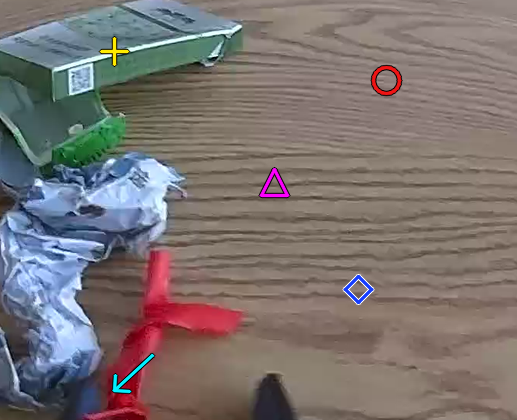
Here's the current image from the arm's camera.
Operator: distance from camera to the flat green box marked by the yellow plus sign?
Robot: 157 mm.
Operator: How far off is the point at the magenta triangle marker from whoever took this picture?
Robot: 166 mm.
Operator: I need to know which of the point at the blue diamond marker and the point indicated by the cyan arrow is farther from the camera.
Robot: The point at the blue diamond marker.
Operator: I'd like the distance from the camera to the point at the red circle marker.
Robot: 202 mm.
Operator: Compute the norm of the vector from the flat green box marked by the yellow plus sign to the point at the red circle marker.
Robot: 116 mm.
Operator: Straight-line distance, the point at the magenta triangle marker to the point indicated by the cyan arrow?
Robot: 89 mm.
